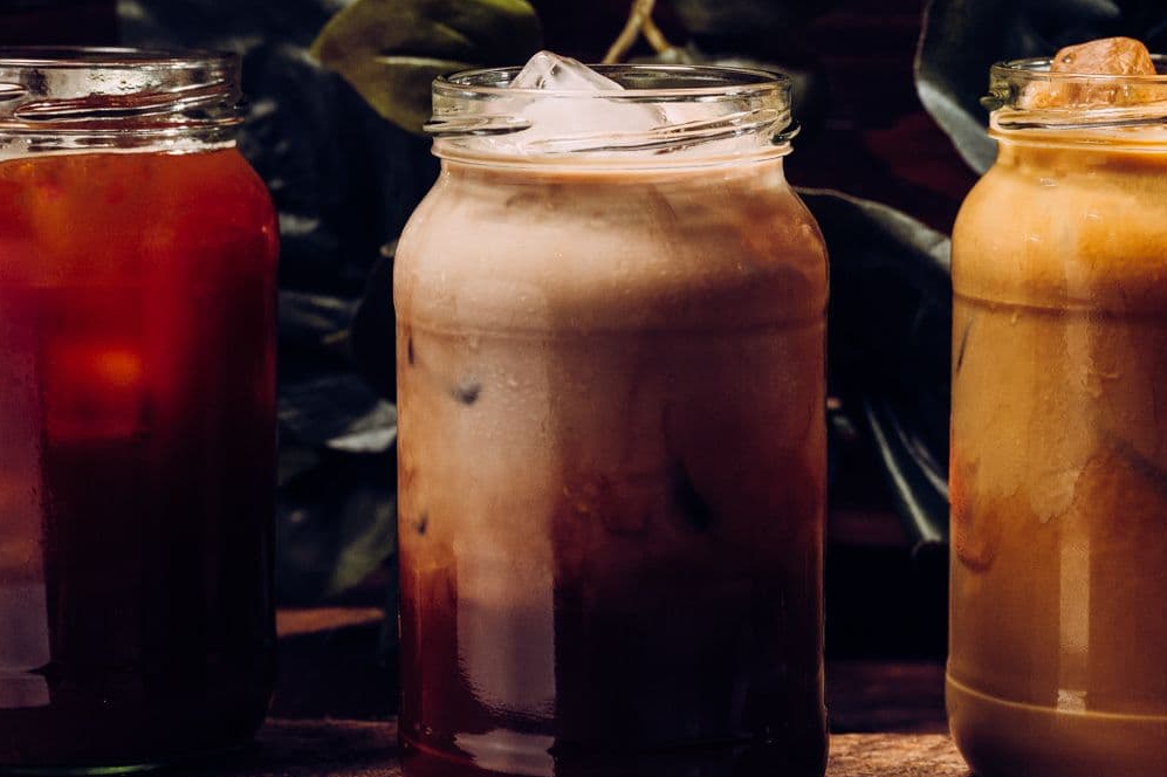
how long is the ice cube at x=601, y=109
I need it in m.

~0.037 m

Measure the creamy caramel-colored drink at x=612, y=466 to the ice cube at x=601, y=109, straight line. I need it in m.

~0.062 m

